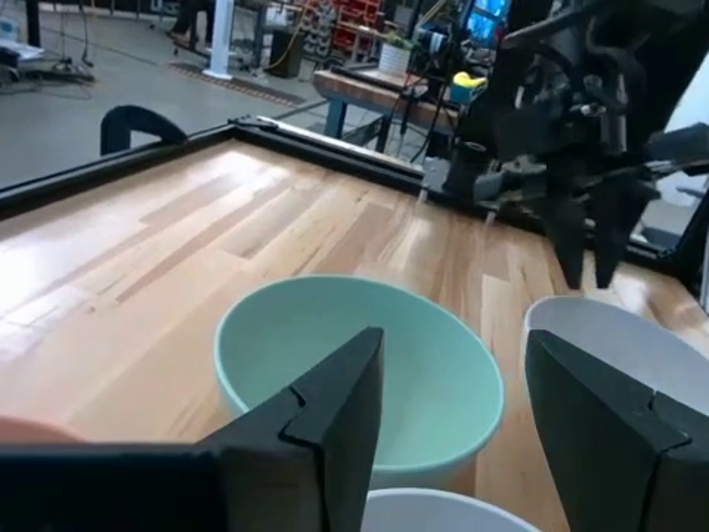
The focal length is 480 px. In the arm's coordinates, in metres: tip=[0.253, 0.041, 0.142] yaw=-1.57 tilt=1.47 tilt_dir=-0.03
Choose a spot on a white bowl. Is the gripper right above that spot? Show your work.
White bowl: pixel (405, 509)
Where the gripper would land: below the picture
Offset right in the picture ≈ 0.010 m
Offset up in the picture ≈ 0.032 m
Picture right, in the arm's axes = (cos(yaw), sin(yaw)) = (cos(-1.57), sin(-1.57)) = (0.001, -1.000)
Picture up, in the arm's axes = (-sin(yaw), cos(yaw)) = (1.000, 0.001)
Move = offset right * picture right + offset up * picture up = 0.010 * (0.001, -1.000) + 0.032 * (1.000, 0.001) = (0.032, -0.010) m
Goal = tip + move = (0.253, 0.041) + (0.032, -0.010) = (0.285, 0.031) m
Distance to move = sqrt(0.032^2 + (-0.010)^2) = 0.034 m
Lined up (within 0.02 m)? 0.034 >= 0.02, so no
